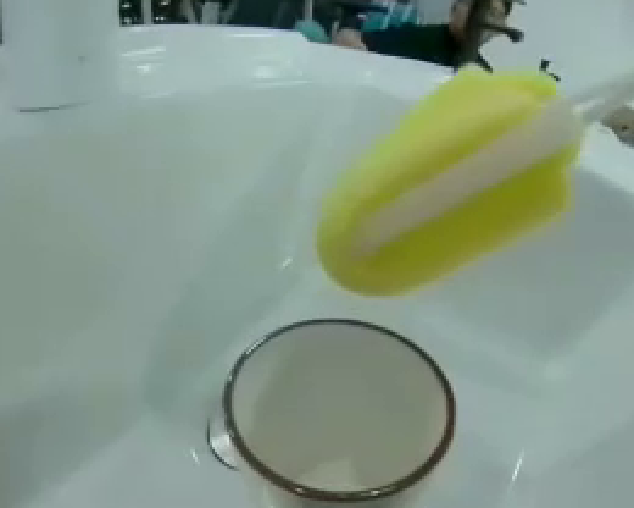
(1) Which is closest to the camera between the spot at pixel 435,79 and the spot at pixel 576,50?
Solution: Pretty sure it's the spot at pixel 435,79.
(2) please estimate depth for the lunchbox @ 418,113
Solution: I can't find the lunchbox in this picture.
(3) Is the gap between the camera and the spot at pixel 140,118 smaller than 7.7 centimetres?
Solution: No
